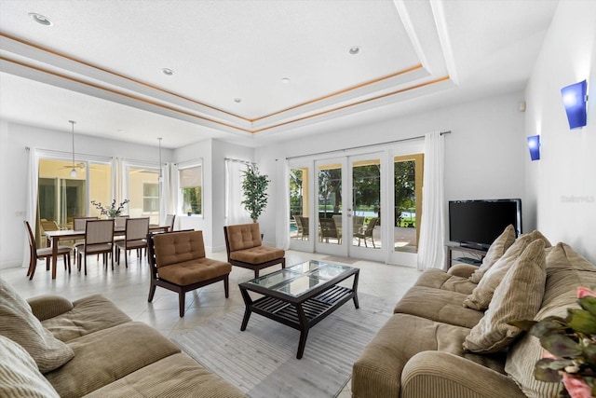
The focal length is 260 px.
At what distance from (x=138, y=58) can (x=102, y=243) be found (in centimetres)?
323

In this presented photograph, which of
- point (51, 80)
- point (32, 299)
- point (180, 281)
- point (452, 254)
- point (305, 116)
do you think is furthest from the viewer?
point (305, 116)

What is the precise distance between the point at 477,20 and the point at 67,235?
611 cm

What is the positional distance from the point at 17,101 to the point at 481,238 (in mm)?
6936

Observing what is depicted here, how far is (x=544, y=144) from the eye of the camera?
8.30 ft

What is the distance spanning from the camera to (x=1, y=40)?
271 centimetres

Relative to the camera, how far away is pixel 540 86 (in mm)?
2668

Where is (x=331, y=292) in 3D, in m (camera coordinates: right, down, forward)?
(0.38, 1.04, 2.89)

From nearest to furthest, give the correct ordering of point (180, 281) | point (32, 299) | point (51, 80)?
point (32, 299), point (180, 281), point (51, 80)

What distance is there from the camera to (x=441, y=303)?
1.91 meters

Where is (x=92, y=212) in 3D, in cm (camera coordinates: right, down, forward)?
(-484, 33, 612)

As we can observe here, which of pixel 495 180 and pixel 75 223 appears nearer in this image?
pixel 495 180

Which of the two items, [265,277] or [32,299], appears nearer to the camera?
[32,299]

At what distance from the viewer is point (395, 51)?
10.1 feet

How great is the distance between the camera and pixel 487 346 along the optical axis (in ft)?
3.79

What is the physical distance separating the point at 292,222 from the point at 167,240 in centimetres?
364

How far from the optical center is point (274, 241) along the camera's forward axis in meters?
6.82

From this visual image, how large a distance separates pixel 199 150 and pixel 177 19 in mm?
4298

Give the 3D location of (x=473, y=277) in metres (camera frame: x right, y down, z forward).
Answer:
(1.60, 0.71, 2.37)

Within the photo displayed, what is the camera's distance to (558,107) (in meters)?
2.08

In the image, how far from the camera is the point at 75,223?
5.20m

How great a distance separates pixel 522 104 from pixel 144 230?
654 centimetres

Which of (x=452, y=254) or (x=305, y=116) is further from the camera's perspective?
(x=305, y=116)
